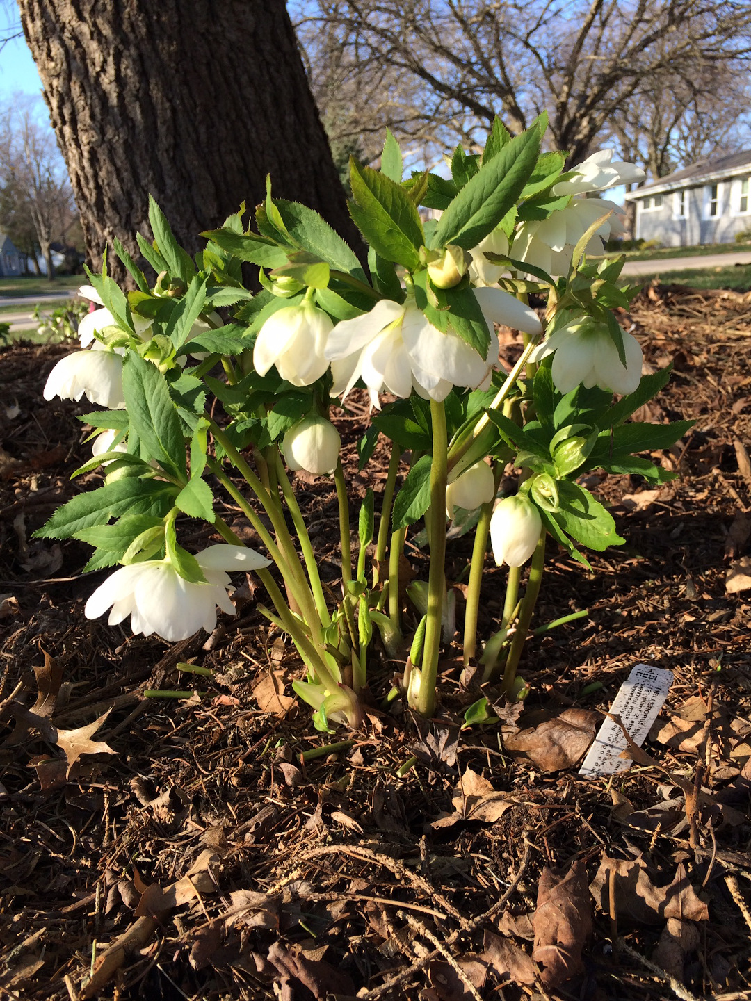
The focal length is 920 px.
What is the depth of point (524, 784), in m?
0.469
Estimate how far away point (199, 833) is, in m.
0.459
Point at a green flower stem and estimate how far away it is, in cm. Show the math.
Pixel: (436, 559)
Opposite edges: (430, 714), (441, 402)
Size in the image = √((441 - 430)² + (714 - 402)²) = 312 px
Real size ≈ 14.9 cm
Depth = focal length × real size / size in the image = 920 × 14.9 / 312 = 43.9 cm
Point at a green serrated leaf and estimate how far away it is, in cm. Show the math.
Pixel: (108, 505)
Opposite edges: (34, 532), (173, 486)
Size in the image = √((173 - 34)² + (532 - 486)²) = 146 px
Real size ≈ 6.1 cm
Depth = focal length × real size / size in the image = 920 × 6.1 / 146 = 38.4 cm
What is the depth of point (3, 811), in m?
0.483
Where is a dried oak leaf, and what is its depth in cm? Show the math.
Pixel: (562, 923)
Opposite edges: (554, 987), (578, 859)
Size in the image = √((578 - 554)² + (987 - 859)²) = 130 px
Real size ≈ 5.6 cm
Depth = focal length × real size / size in the image = 920 × 5.6 / 130 = 39.6 cm
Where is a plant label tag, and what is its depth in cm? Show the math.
Pixel: (633, 718)
Opposite edges: (593, 776), (660, 668)
Size in the image = √((660 - 593)² + (776 - 668)²) = 127 px
Real size ≈ 6.7 cm
Depth = focal length × real size / size in the image = 920 × 6.7 / 127 = 48.5 cm
